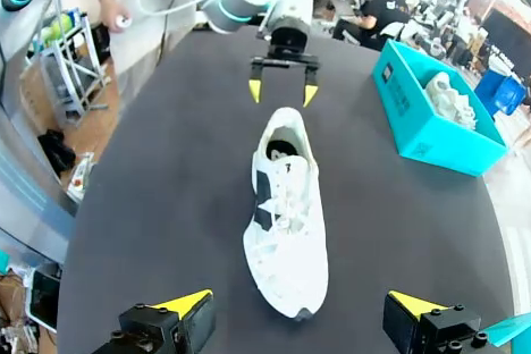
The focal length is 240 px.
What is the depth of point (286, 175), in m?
0.301
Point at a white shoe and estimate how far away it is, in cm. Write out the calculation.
Position in the image: (291, 219)
Opposite edges: (252, 216), (322, 211)
Apparent size = √((322 − 252)² + (216 − 211)²) = 70 px
Physical size ≈ 9.2 cm
Depth = focal length × physical size / apparent size = 240 × 9.2 / 70 = 31.5 cm
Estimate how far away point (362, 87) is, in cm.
60.6
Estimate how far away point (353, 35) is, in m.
1.560
